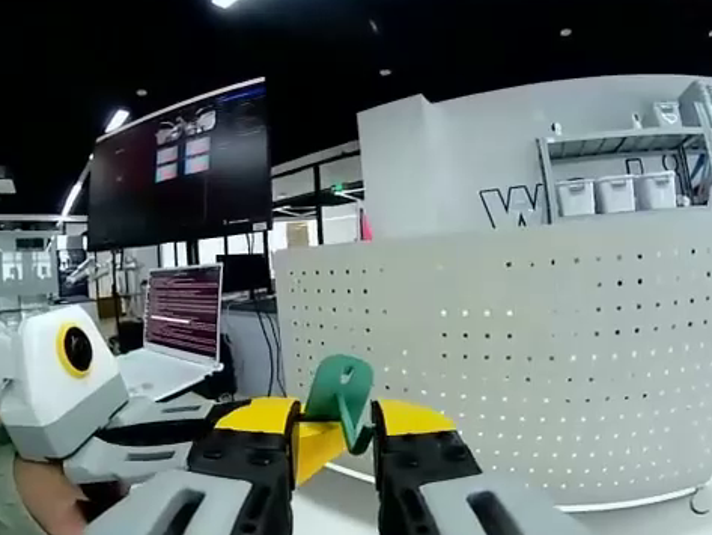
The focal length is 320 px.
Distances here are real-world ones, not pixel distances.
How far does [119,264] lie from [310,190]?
2.92 metres

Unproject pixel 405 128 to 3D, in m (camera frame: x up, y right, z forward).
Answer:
(1.294, 0.487, 2.781)

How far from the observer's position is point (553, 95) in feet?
7.04

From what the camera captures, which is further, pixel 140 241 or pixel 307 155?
pixel 307 155

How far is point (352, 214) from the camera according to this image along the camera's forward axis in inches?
153.76

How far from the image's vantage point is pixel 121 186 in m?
0.65

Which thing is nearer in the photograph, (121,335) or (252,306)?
(252,306)

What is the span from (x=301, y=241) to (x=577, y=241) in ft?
13.90

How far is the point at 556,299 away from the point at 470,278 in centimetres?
10.0

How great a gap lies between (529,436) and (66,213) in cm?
648.1

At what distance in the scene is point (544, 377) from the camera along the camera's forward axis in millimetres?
293

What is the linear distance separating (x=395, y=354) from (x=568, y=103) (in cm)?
293.0

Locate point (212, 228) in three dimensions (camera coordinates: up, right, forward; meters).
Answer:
(0.082, -0.302, 0.625)

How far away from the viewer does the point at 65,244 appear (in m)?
3.67

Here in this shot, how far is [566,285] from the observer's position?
0.28m

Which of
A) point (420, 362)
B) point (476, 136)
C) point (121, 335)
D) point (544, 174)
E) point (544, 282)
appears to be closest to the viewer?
point (544, 282)

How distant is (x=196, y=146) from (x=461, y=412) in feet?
2.34

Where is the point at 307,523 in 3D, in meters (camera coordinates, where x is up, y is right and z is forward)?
(-0.347, -0.055, 0.324)

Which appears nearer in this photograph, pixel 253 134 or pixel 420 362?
pixel 420 362

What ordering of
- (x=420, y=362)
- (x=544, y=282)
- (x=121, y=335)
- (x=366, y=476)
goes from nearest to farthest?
(x=544, y=282) < (x=420, y=362) < (x=366, y=476) < (x=121, y=335)

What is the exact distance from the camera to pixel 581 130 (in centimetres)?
204.4

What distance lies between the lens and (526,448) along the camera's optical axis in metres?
0.30

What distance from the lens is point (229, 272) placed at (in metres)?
2.75
